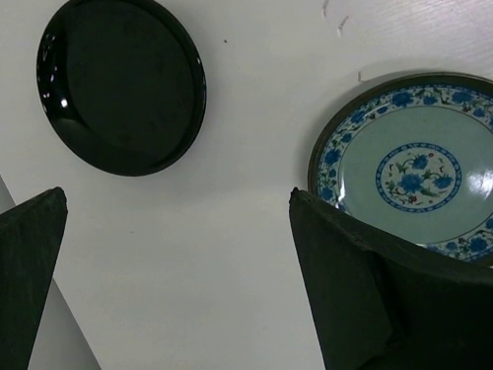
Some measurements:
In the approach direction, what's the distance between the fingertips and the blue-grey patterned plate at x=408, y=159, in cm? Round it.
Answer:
Approx. 8 cm
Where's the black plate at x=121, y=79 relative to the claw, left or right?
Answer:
Left
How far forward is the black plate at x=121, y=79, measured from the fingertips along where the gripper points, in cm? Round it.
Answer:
Approx. 16 cm
